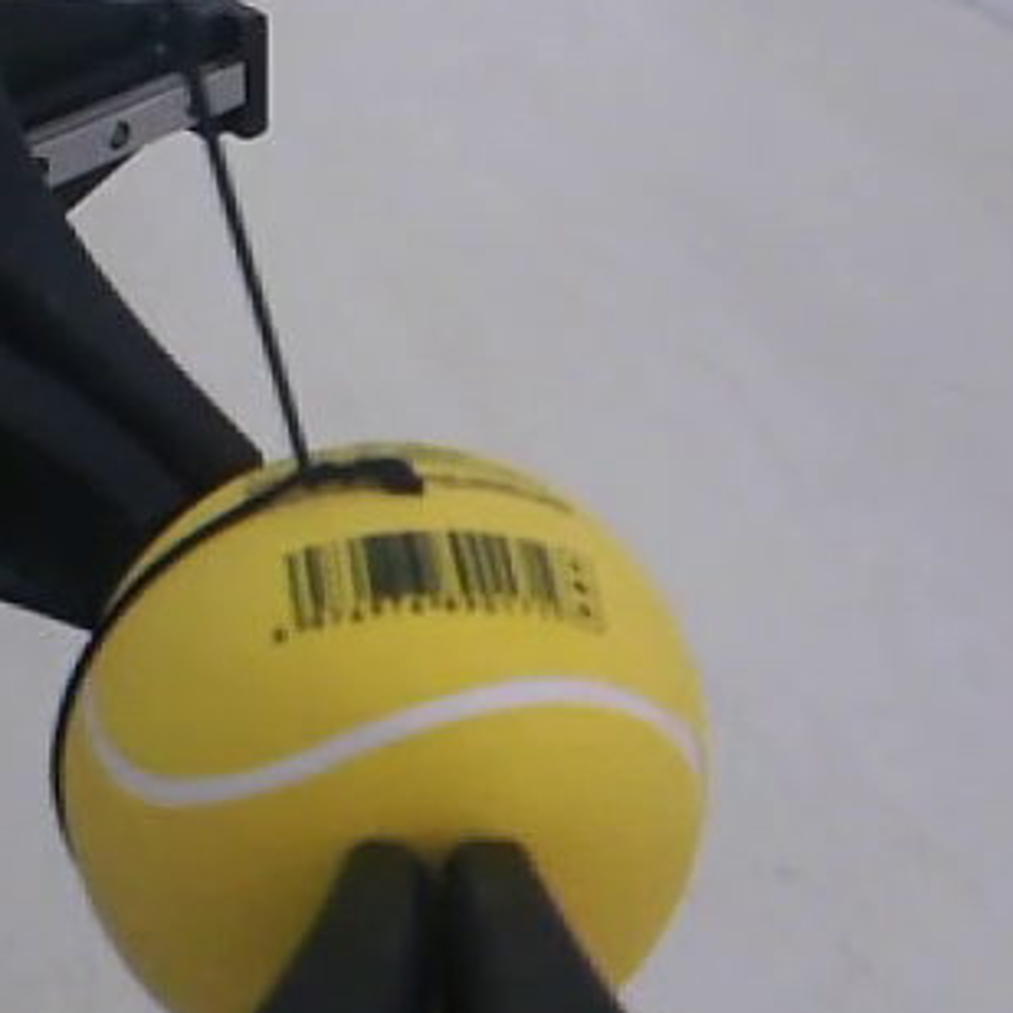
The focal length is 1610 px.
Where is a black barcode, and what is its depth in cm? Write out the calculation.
Location: (411, 572)
Edges: (290, 583), (595, 576)
Span in the image = sqrt((595 - 290)**2 + (583 - 576)**2) = 305 px
Physical span ~ 2.5 cm
Depth = focal length * physical span / span in the image = 1610 * 2.5 / 305 = 13.2 cm
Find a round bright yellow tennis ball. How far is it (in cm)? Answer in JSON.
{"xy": [434, 670], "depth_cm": 11.7}
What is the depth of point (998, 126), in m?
0.60
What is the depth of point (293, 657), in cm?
11.7
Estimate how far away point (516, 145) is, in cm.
61.7
